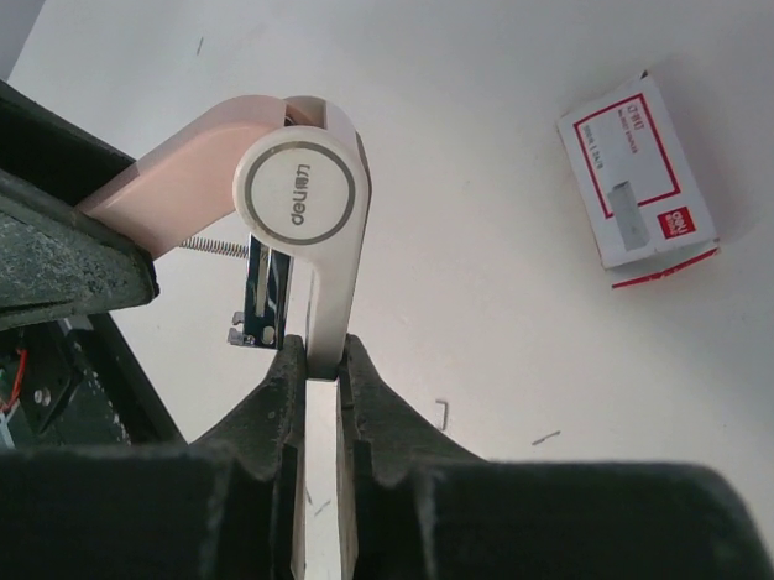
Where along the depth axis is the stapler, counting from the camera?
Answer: 9.9 cm
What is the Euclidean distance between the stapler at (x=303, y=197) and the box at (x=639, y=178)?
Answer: 16.0 cm
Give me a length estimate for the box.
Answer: 7.4 cm
